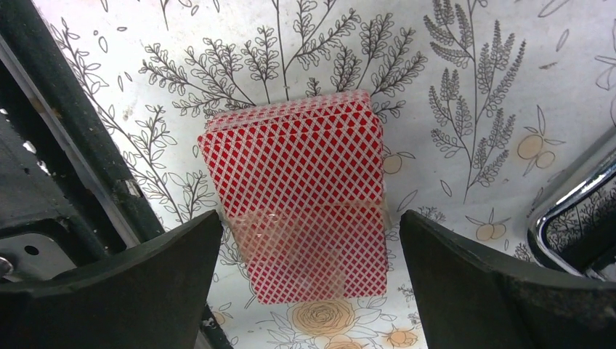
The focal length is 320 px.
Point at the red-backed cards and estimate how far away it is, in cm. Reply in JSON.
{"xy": [298, 182], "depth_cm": 12.1}
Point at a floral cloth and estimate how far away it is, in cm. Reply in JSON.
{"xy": [472, 73], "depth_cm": 12.0}
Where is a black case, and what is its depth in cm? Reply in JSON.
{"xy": [574, 218], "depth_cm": 15.3}
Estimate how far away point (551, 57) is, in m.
0.117
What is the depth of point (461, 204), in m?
0.151
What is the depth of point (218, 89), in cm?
12.3
